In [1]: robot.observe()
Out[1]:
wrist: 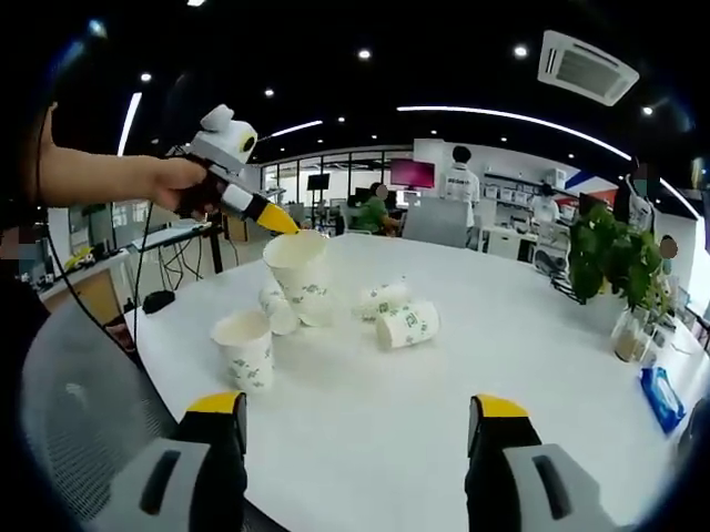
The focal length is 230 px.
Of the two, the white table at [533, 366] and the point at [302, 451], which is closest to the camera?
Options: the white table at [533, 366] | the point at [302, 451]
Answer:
the point at [302, 451]
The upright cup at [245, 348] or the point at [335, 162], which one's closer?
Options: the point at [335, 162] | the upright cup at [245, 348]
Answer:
the upright cup at [245, 348]
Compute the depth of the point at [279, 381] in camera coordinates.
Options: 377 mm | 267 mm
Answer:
267 mm
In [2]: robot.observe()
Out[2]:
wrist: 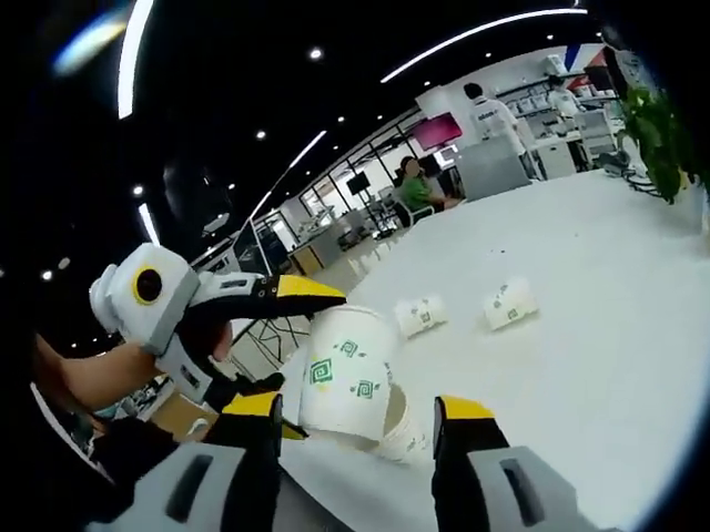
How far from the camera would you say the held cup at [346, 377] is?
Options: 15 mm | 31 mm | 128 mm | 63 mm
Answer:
128 mm
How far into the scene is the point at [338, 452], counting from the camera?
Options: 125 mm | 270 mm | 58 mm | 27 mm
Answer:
270 mm
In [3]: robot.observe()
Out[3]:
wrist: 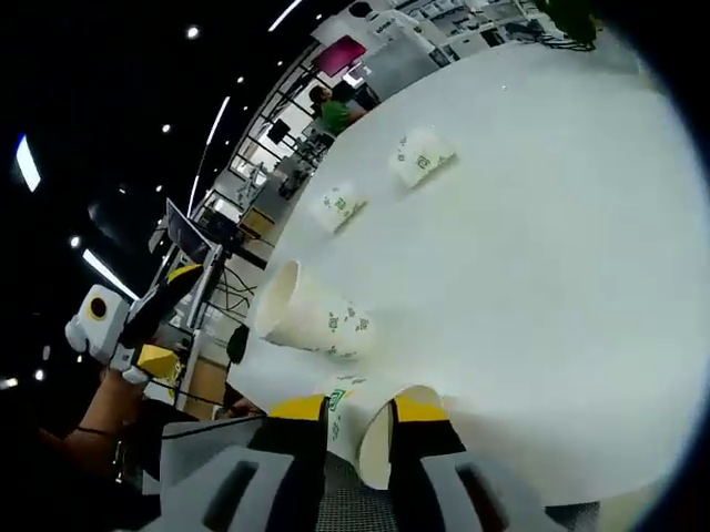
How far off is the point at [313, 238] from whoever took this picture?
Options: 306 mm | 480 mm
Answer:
480 mm
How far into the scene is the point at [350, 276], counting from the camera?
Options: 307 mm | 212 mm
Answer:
307 mm
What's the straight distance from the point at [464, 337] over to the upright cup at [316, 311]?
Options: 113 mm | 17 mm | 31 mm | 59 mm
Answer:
113 mm
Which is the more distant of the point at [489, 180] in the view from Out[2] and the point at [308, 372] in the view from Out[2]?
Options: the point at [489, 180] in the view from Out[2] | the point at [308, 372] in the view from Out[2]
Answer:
the point at [489, 180] in the view from Out[2]
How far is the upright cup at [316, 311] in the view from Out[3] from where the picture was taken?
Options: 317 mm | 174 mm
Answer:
174 mm
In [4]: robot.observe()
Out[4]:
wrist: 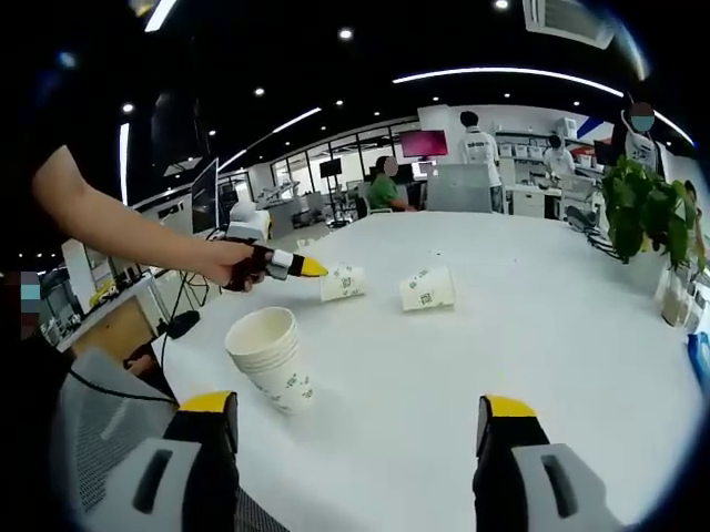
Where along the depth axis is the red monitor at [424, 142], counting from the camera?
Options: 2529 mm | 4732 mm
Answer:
2529 mm
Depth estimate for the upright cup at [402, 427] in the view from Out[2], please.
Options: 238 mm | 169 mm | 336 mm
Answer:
169 mm
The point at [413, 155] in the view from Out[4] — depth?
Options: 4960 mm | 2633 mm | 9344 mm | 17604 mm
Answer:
2633 mm
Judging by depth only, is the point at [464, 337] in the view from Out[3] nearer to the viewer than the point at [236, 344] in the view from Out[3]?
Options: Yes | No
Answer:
Yes
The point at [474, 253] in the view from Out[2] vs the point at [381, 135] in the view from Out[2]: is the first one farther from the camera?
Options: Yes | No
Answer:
No
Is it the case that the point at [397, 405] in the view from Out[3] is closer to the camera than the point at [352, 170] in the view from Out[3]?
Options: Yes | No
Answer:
Yes
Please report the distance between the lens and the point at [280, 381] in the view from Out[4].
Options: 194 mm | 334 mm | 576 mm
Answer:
194 mm
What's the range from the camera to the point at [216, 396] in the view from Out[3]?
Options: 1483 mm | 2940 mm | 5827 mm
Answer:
1483 mm
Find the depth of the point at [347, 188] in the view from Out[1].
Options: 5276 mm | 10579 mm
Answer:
5276 mm
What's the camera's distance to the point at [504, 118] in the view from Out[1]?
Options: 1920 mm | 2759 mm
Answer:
2759 mm
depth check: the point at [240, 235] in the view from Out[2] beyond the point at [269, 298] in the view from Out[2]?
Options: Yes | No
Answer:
Yes
